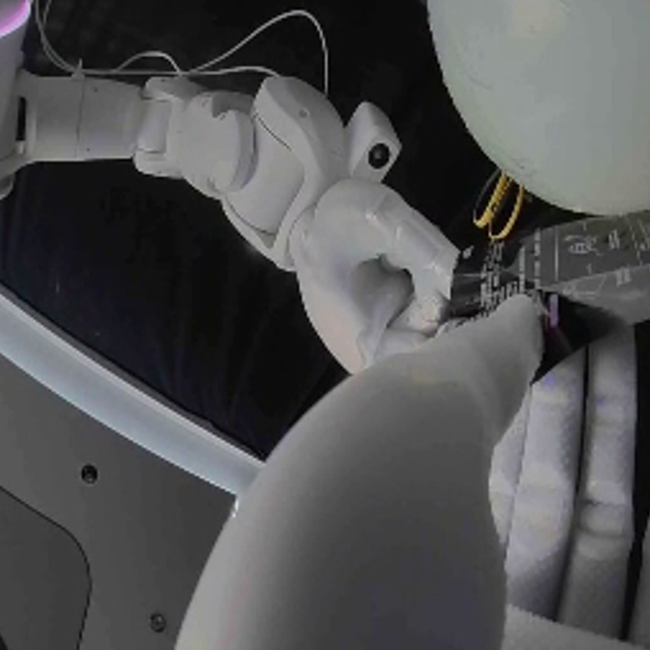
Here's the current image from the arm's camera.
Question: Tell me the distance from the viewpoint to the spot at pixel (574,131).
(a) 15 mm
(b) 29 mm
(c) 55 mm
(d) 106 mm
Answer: (d)

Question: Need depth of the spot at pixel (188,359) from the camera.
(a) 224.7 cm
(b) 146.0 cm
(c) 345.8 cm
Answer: (b)

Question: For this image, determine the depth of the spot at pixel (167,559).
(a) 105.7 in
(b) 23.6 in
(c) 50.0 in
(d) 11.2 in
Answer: (c)

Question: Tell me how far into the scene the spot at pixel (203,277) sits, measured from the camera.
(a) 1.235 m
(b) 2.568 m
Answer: (a)

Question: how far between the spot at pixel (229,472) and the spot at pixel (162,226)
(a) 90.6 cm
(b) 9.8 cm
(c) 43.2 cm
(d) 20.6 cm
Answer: (a)

